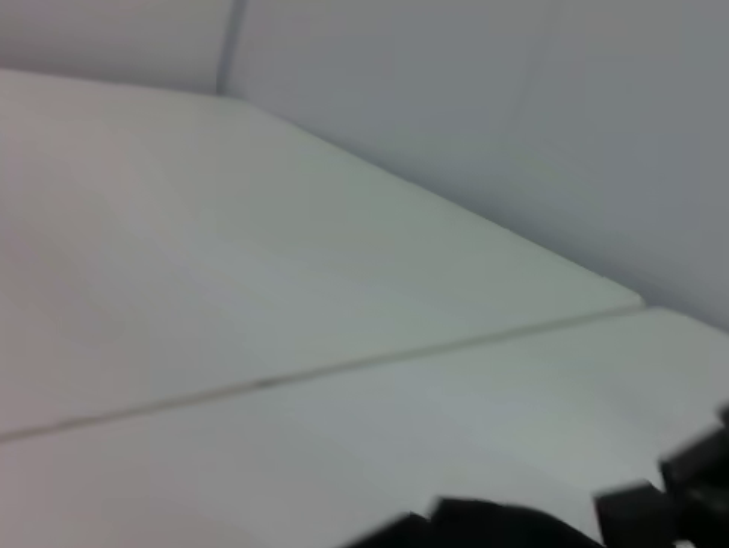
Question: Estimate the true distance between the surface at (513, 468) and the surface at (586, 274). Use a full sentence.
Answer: Measured point to point, the surface at (513, 468) and the surface at (586, 274) are 417 mm apart.

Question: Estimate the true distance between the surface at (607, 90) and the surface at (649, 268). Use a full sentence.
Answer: Measured point to point, the surface at (607, 90) and the surface at (649, 268) are 169 mm apart.

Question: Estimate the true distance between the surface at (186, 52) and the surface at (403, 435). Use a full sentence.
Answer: Measured point to point, the surface at (186, 52) and the surface at (403, 435) are 746 mm apart.

